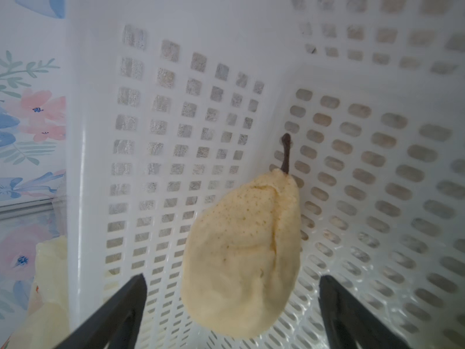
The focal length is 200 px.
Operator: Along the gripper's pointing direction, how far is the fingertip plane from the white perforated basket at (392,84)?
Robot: 4.8 centimeters
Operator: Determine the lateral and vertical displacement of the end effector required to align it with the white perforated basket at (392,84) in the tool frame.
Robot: right by 8.0 centimeters; up by 8.2 centimeters
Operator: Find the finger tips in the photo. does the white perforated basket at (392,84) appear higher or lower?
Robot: higher
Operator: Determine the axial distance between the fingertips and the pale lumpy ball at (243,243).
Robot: 0.9 centimeters
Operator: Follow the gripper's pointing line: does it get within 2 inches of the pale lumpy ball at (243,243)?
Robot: yes
